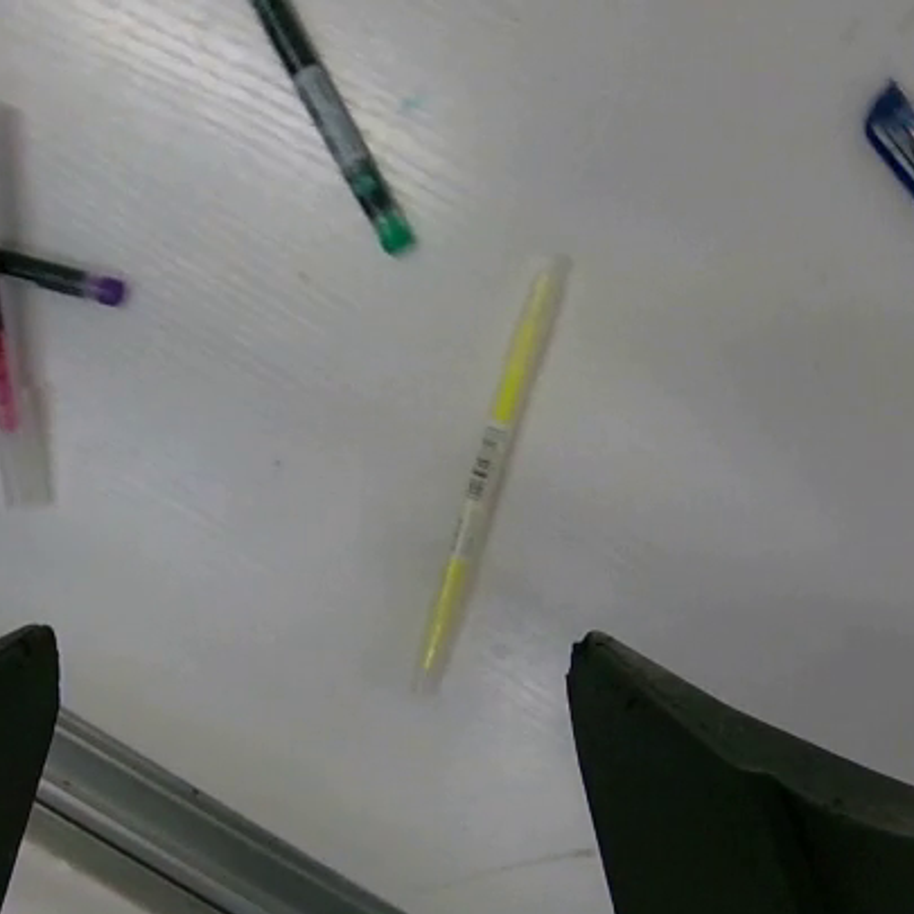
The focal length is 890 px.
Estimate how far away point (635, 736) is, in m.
0.115
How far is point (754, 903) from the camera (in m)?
0.081
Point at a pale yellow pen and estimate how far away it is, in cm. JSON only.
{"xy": [542, 305], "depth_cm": 26.9}
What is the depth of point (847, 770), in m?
0.088
